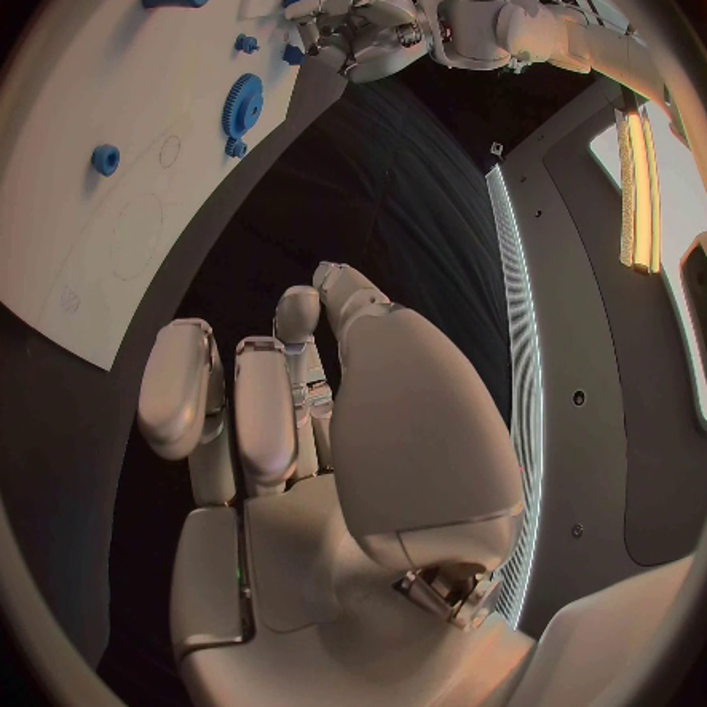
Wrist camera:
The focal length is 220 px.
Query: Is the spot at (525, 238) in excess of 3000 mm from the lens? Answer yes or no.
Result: no
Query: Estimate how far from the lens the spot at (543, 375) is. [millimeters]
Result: 1206 mm
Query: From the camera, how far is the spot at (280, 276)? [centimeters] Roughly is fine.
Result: 63 cm
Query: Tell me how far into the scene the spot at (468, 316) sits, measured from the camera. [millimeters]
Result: 1149 mm
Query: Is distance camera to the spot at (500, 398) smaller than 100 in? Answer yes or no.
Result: yes
